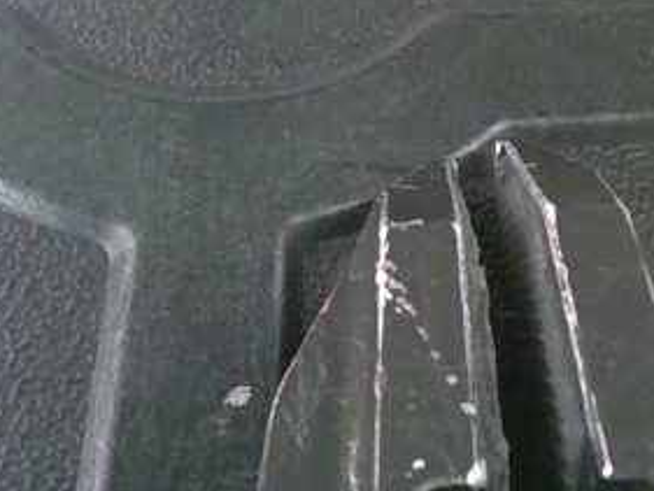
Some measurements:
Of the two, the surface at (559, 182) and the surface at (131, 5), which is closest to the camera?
surface at (559, 182)
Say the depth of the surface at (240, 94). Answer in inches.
4.4
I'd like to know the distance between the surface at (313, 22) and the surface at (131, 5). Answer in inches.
0.9
